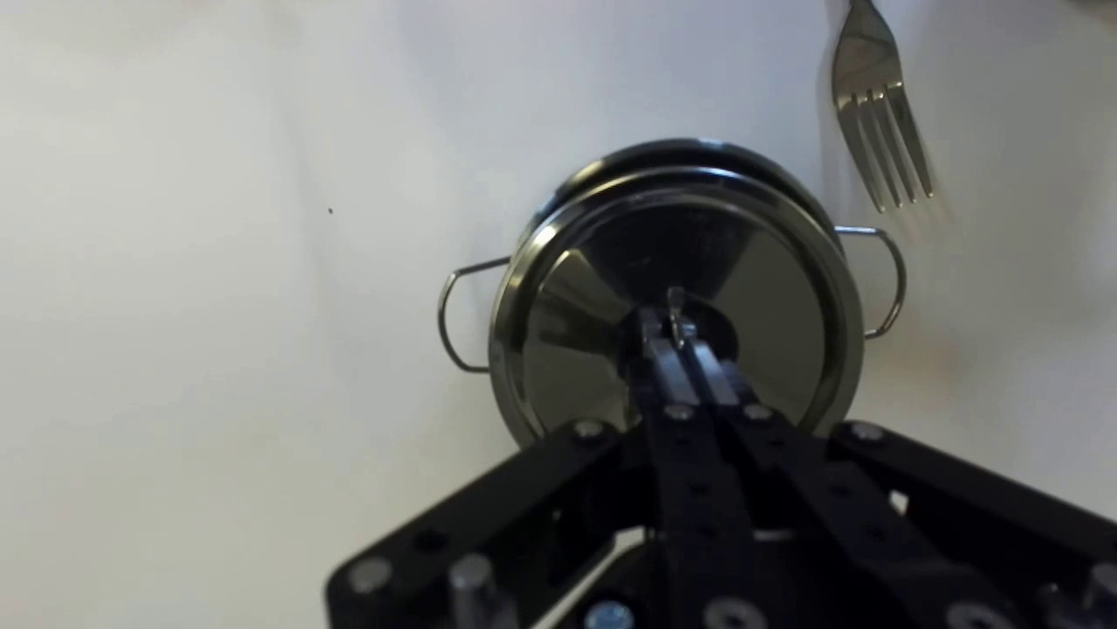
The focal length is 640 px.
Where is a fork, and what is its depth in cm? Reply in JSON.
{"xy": [876, 97], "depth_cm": 22.2}
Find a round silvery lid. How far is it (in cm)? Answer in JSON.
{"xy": [777, 323], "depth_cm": 18.2}
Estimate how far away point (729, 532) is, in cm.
8.9
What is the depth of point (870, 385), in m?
0.254
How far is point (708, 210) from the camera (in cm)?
17.4
